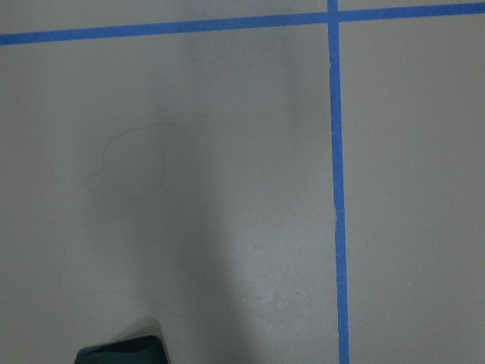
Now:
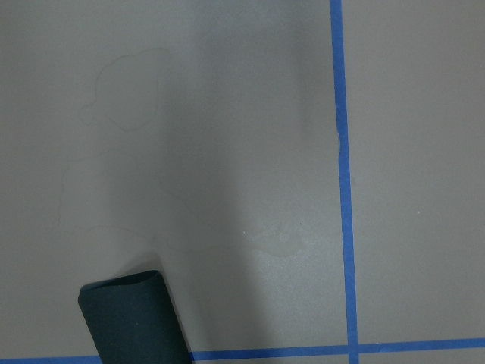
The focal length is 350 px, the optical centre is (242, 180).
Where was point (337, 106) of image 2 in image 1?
[334, 183]
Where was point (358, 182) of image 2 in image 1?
[353, 254]
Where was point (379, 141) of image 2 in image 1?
[373, 216]
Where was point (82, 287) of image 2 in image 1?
[79, 351]
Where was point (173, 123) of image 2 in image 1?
[177, 194]
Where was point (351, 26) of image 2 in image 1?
[348, 111]
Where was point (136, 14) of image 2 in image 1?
[146, 89]
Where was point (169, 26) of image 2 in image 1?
[177, 103]
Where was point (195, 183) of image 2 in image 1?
[197, 251]
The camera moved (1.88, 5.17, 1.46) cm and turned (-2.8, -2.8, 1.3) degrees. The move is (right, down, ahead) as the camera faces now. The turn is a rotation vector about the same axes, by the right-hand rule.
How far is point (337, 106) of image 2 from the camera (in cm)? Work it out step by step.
Same point in image 1: (334, 183)
Lens distortion: small
Without the rotation = (334, 183) rotated by (2.8, 2.8, -1.3) degrees = (352, 163)
Shift in y = 163 - 106 = 57 px
Pixels from centre = 163 - 180 = -17 px
Depth = (focal length × move down - pixels from centre × move ahead) / shift = (350 × 5.17 - (-17) × 1.46) / 57 = (1809.5 - (-24.82)) / 57 = 1834.32 / 57 = 32.2 cm
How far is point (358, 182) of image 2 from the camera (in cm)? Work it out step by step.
Same point in image 1: (353, 254)
Lens distortion: small
Without the rotation = (353, 254) rotated by (2.8, 2.8, -1.3) degrees = (373, 235)
Shift in y = 235 - 182 = 53 px
Pixels from centre = 235 - 180 = 55 px
Depth = (focal length × move down - pixels from centre × move ahead) / shift = (350 × 5.17 - 55 × 1.46) / 53 = (1809.5 - 80.3) / 53 = 1729.2 / 53 = 32.6 cm
